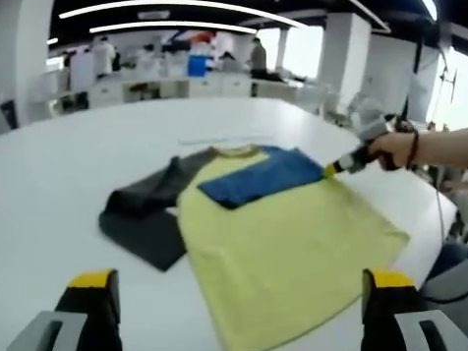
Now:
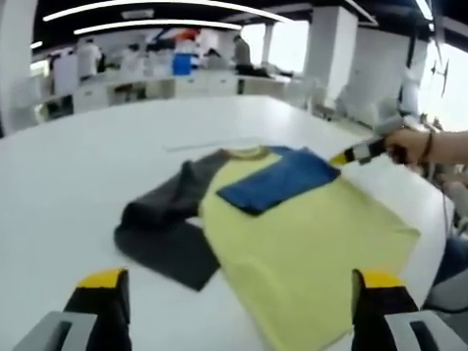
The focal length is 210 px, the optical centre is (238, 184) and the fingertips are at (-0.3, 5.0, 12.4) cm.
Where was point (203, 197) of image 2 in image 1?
[183, 189]
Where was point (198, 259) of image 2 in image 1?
[168, 244]
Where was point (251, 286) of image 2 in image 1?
[213, 274]
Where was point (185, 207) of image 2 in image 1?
[165, 198]
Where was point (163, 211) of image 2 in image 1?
[144, 200]
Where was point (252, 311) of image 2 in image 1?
[208, 297]
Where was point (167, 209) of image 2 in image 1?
[148, 198]
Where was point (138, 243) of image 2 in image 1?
[118, 226]
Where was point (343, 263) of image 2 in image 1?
[320, 261]
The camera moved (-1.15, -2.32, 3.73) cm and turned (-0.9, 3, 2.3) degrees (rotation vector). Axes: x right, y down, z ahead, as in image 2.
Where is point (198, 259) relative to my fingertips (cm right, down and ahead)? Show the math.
In image 1: (168, 244)
Lens distortion: too large to triangulate
Depth ~ 24.8 cm
Right of the camera ~ -5.1 cm
Down from the camera ~ 9.4 cm
From the fingertips = (right, down, depth) - fingertips = (-5.1, 9.4, 24.8) - (-0.3, 5.0, 12.4) = (-4.8, 4.4, 12.4) cm
Between the fingers? no
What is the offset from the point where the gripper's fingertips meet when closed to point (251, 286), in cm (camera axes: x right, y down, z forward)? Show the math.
In image 1: (213, 274)
Lens distortion: too large to triangulate
Depth ~ 22.3 cm
Right of the camera ~ 1.5 cm
Down from the camera ~ 11.9 cm
From the fingertips = (right, down, depth) - fingertips = (1.5, 11.9, 22.3) - (-0.3, 5.0, 12.4) = (1.8, 6.9, 9.9) cm
Between the fingers? no
